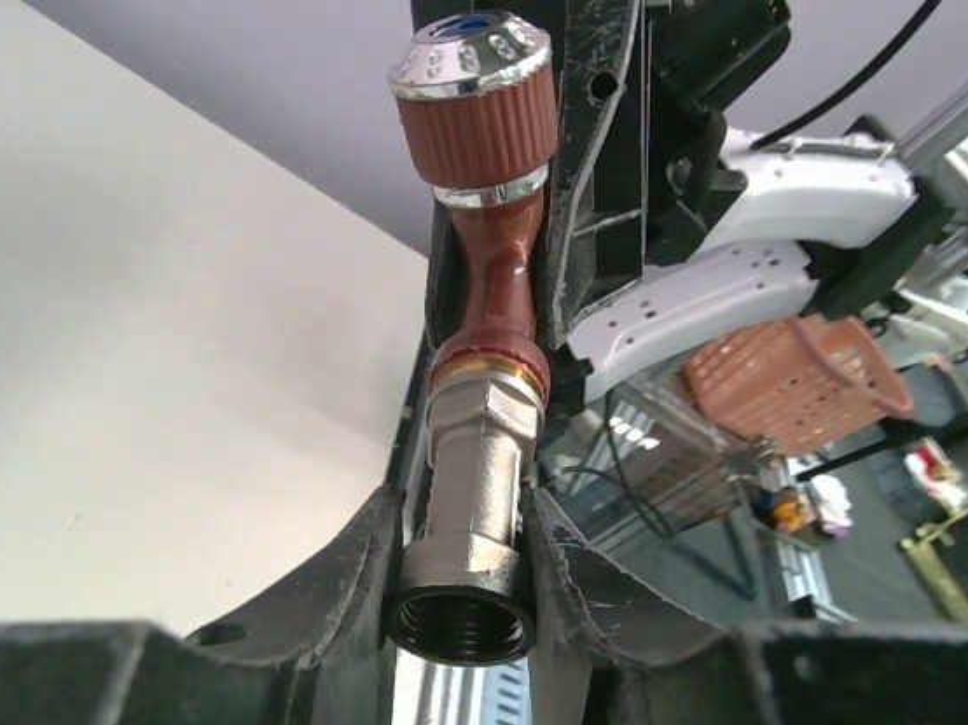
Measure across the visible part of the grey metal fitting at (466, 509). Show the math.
Real span ≈ 5.8 cm
Edges: (460, 664), (472, 373)
Span in pixels = sqrt((472 - 460)^2 + (664 - 373)^2) = 291 px
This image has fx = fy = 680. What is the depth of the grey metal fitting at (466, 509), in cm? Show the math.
Distance from the camera = focal length * real span / span in pixels = 680 * 5.8 / 291 = 13.6 cm
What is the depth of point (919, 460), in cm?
365.4
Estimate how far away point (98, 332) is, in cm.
47.0
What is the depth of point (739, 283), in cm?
50.9
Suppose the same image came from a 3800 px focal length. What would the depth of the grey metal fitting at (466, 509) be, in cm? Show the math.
Distance from the camera = focal length * real span / span in pixels = 3800 * 5.8 / 291 = 75.7 cm
